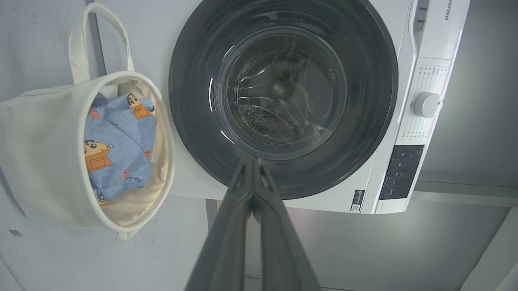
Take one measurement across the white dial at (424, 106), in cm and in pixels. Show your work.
Actual span: about 5.7 cm
Endpoints: (421, 116), (430, 91)
Span in pixels = sqrt((430 - 421)^2 + (116 - 91)^2) = 27 px
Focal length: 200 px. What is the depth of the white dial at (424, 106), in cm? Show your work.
Distance = focal length * actual span / span in pixels = 200 * 5.7 / 27 = 42.2 cm
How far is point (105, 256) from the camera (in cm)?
59.6
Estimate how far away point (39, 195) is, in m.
0.320
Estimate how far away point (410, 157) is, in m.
0.498
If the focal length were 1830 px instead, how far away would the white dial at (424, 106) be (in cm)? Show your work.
Distance = focal length * actual span / span in pixels = 1830 * 5.7 / 27 = 386.3 cm
